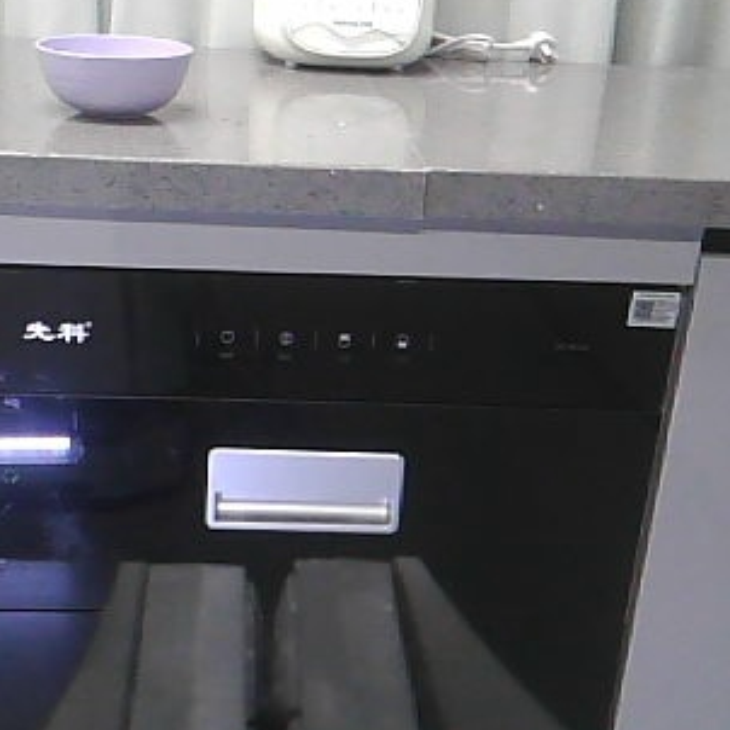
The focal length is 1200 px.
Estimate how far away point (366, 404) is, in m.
0.981
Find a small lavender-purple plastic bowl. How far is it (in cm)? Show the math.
Location: (119, 78)
Endpoints: (44, 76), (184, 76)
Span in the image = 184 - 44 = 140 px
Real span ≈ 11.6 cm
Distance from the camera = focal length · real span / span in the image = 1200 · 11.6 / 140 = 99.4 cm
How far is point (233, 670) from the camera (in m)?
0.092
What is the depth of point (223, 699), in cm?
8.9
